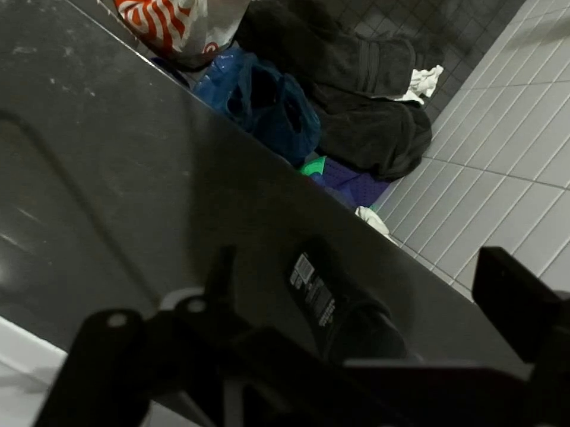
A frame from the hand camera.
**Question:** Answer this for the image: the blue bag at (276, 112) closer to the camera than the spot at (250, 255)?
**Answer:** No.

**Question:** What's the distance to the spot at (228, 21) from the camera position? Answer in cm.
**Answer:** 101.4 centimeters.

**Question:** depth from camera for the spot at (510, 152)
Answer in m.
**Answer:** 0.927 meters.

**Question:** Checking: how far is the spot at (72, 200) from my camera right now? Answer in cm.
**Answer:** 29.9 centimeters.

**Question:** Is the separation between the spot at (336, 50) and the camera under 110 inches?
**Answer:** Yes.

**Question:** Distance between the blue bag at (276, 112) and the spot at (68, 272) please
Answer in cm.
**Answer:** 74.4 centimeters.

